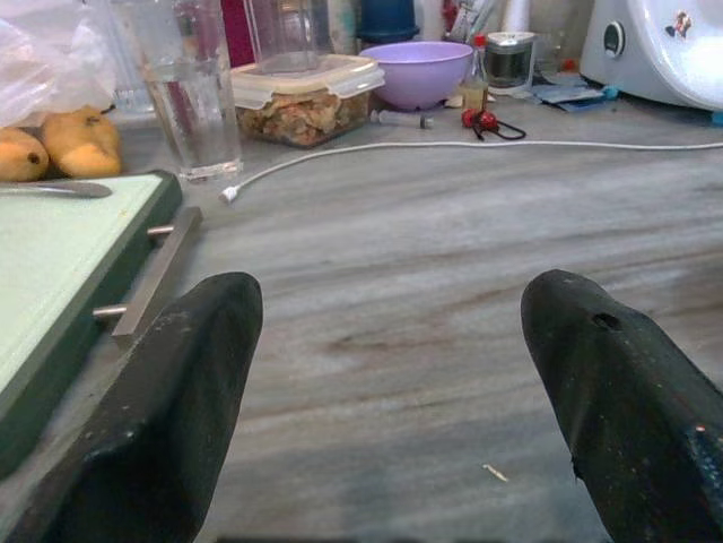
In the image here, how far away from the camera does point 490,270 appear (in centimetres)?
26.5

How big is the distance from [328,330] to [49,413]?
0.126 metres

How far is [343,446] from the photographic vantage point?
177 mm

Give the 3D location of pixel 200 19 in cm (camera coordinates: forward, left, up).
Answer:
(33.7, 11.8, 18.3)

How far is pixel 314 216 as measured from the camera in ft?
1.095

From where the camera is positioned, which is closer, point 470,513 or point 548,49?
point 470,513

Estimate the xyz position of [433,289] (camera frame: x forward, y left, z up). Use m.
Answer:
(0.254, -0.039, -0.011)

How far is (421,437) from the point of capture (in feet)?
0.585

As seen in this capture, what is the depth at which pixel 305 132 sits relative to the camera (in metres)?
0.448

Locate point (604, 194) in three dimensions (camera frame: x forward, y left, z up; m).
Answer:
(0.334, -0.178, 0.055)

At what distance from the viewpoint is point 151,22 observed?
1.063 feet

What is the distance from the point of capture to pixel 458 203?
337 millimetres

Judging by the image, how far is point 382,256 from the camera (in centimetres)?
28.4

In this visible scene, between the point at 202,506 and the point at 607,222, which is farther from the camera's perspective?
the point at 607,222

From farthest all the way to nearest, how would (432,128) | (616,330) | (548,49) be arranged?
(548,49) → (432,128) → (616,330)

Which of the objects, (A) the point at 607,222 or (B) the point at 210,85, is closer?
(A) the point at 607,222

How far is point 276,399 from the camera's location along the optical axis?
198 millimetres

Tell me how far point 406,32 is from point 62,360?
559mm

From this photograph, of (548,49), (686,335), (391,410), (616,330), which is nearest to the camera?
(616,330)

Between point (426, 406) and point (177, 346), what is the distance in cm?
14.2

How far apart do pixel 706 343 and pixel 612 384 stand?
0.606 feet

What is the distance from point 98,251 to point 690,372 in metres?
0.293

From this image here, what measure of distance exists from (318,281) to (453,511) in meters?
0.147
